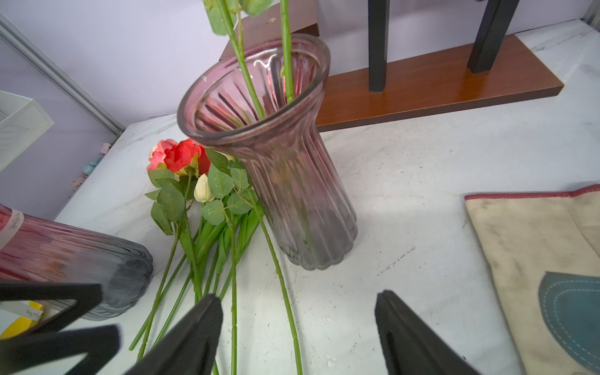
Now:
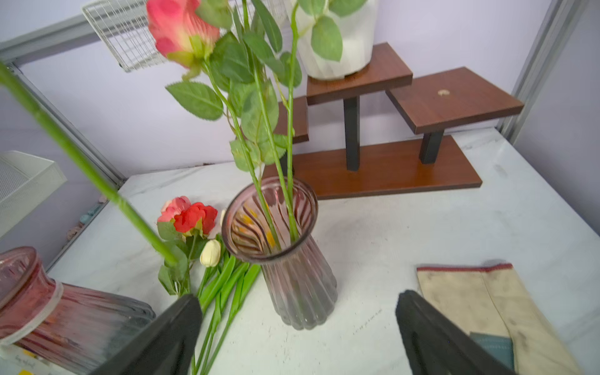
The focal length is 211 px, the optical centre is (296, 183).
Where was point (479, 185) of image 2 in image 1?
[557, 91]
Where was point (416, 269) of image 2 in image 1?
[464, 198]
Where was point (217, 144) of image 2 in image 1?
hidden
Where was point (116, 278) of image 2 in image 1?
[115, 223]
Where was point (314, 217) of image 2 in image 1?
[324, 70]
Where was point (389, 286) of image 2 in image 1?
[425, 220]
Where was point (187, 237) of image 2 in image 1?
[181, 176]
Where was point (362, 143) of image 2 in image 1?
[389, 59]
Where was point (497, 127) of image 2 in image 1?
[584, 18]
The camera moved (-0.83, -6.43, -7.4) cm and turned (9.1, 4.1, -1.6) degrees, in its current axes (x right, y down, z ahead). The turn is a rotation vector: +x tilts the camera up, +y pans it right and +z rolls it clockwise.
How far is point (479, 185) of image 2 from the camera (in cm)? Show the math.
Match in image 1: (557, 91)
Lens distortion: small, but non-square pixels can throw off triangulation
Depth by eye ≈ 40.8 cm
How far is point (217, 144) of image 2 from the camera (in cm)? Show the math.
Match in image 1: hidden, so can't triangulate
Depth by eye ≈ 62.8 cm
